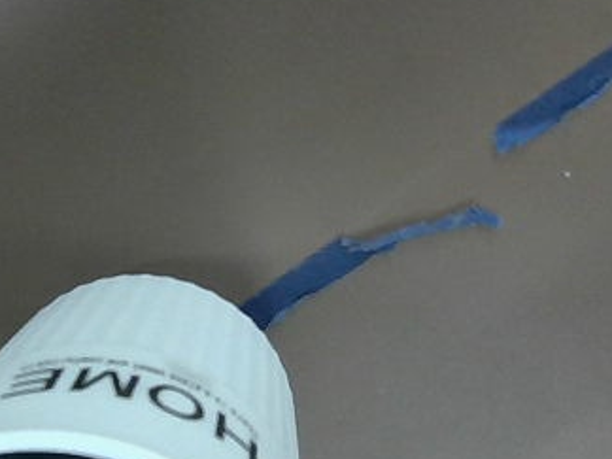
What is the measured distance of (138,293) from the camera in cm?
19.7

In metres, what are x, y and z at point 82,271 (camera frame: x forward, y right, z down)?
(0.230, -0.060, 0.011)

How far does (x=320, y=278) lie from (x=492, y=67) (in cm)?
6.7

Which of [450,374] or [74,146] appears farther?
[450,374]

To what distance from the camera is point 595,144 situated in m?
0.23

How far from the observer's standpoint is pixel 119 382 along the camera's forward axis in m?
0.14

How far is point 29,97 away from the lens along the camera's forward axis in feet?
0.71

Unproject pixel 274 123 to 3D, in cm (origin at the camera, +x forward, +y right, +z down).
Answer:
(22.1, -0.8, -2.6)

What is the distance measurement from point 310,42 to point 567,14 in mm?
60

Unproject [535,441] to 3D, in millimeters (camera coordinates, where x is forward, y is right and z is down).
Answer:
(247, 64, 59)

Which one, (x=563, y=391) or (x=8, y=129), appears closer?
(x=8, y=129)

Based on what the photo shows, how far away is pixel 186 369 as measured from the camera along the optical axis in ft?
0.52

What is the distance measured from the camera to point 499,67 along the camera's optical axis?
8.62 inches

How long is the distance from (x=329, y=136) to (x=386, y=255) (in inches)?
1.37

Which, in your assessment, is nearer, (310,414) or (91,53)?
(91,53)

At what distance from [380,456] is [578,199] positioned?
88 millimetres

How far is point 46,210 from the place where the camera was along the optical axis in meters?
0.23

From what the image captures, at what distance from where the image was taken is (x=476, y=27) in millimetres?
216

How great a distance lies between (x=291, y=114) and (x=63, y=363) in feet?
0.31

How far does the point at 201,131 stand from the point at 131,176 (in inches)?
0.85

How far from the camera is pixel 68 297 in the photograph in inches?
8.07
